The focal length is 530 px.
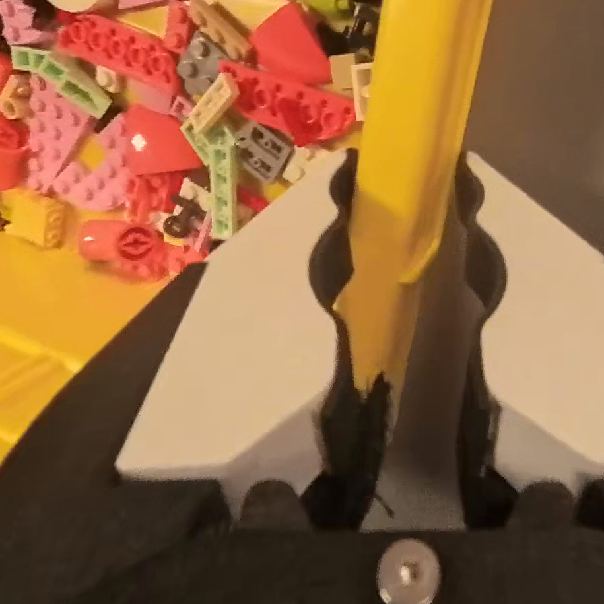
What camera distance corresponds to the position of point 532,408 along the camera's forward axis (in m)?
0.07

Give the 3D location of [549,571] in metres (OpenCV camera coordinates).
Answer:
(0.024, 0.025, 0.052)

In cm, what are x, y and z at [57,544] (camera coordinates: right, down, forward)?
(-2.4, 2.4, 6.8)

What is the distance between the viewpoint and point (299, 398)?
0.07 m

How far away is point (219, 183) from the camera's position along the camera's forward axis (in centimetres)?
18.6

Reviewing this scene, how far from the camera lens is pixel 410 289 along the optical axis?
12.8cm

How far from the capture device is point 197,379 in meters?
0.08

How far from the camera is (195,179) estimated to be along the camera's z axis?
0.20m

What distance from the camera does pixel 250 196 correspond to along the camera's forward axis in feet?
0.61

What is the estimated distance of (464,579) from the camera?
5.3 centimetres

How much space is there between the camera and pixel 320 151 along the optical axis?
16.8 cm
